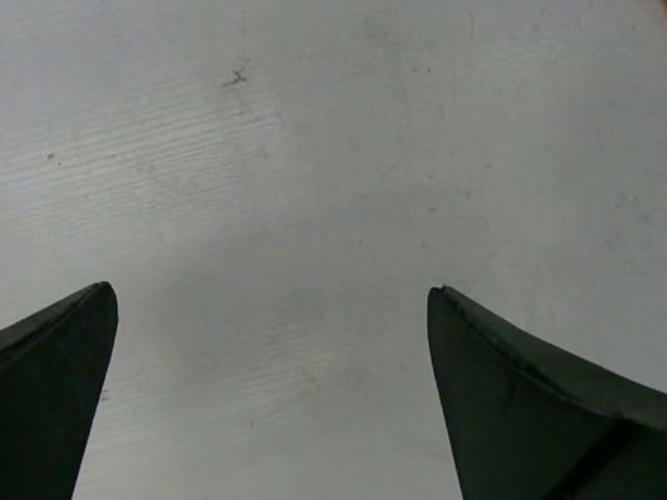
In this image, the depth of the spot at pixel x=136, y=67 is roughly 11.9 inches.
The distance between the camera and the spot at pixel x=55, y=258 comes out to 11.8 inches.
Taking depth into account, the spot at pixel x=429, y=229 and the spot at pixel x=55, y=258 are 8.1 inches apart.
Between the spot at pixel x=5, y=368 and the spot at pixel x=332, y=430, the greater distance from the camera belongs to the spot at pixel x=332, y=430.
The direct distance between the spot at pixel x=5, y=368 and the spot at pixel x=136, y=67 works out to 9.7 inches.
